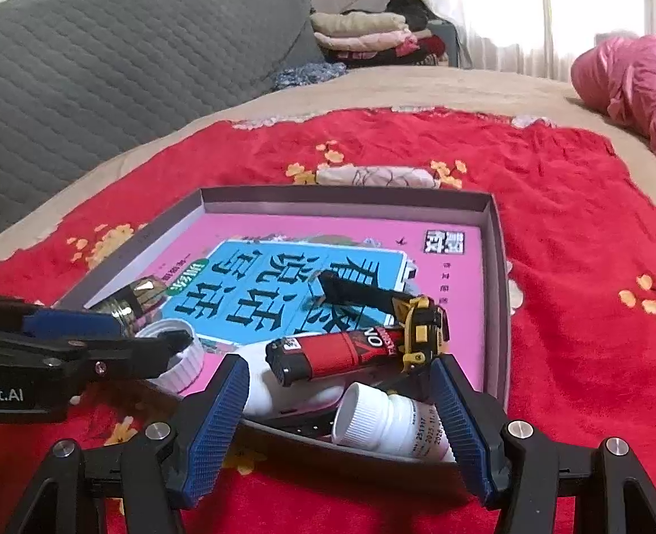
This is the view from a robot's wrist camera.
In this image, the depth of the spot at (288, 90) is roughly 1.161 m.
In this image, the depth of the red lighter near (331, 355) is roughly 0.149 m.
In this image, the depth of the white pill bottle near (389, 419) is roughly 0.113 m.
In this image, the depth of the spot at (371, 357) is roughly 0.157 m.
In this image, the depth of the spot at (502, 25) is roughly 1.876 m.
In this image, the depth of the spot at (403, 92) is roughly 0.895 m.
